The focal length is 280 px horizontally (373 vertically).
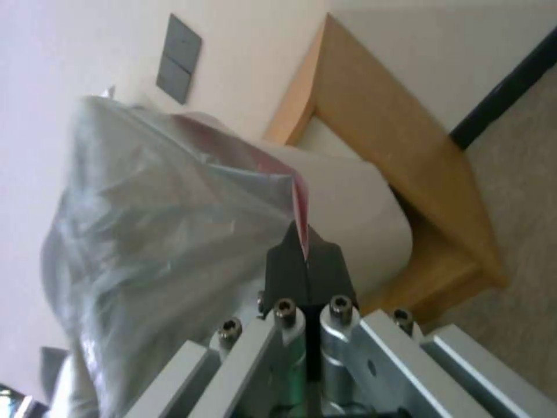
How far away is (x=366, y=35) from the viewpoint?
659 millimetres

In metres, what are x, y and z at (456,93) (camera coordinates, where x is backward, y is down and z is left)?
(-0.686, -0.215, -0.438)

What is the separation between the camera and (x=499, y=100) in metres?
0.665

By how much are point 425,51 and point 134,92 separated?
2.683 feet

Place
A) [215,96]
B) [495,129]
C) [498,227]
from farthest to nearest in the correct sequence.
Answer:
[215,96] > [495,129] > [498,227]

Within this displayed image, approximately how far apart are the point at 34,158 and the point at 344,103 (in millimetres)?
1266

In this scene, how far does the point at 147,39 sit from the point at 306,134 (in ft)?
1.944

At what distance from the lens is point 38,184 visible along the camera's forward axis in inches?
47.18

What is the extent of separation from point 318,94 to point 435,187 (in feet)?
0.862

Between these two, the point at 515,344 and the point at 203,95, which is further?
the point at 203,95

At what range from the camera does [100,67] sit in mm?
846

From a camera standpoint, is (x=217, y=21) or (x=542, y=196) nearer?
(x=542, y=196)

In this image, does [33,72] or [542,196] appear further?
[33,72]

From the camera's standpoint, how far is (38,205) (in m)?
1.279

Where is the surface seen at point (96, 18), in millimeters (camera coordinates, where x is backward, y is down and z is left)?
(-771, -398, 503)

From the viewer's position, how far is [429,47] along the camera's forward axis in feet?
2.116

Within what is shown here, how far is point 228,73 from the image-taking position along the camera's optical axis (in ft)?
2.547

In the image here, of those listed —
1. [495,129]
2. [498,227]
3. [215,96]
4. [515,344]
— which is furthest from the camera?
[215,96]

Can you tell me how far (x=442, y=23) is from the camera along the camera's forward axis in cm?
61.6

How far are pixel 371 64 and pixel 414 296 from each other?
397 millimetres

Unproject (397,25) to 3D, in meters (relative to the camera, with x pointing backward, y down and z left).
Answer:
(-0.635, -0.315, -0.270)

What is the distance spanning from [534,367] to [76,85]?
1.243 meters

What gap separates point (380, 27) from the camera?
0.644m
